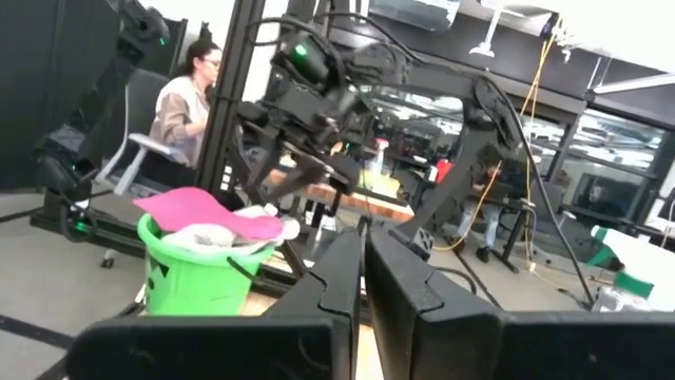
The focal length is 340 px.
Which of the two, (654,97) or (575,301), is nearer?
(575,301)

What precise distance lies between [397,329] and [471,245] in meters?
4.668

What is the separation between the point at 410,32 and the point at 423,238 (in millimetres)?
4182

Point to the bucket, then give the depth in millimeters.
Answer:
(195, 280), 379 millimeters

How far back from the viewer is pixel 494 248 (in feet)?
14.243

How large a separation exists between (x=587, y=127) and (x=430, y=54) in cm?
242.4

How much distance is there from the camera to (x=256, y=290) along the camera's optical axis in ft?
1.909

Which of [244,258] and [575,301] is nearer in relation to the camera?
[244,258]

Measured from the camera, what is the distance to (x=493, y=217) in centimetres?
421.4

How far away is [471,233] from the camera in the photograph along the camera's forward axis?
14.345ft

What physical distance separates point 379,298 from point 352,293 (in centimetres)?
2.5

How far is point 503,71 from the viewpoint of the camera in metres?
4.209

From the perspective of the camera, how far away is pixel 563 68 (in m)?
4.195

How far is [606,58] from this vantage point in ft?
13.404

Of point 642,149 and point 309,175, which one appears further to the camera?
point 642,149

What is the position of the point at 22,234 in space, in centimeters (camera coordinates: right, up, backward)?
(-193.4, -29.6, -208.7)

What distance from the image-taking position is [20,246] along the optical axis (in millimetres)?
1962

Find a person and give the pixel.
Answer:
[190, 95]

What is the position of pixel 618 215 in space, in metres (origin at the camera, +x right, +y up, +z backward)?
(3.937, -0.404, -4.712)
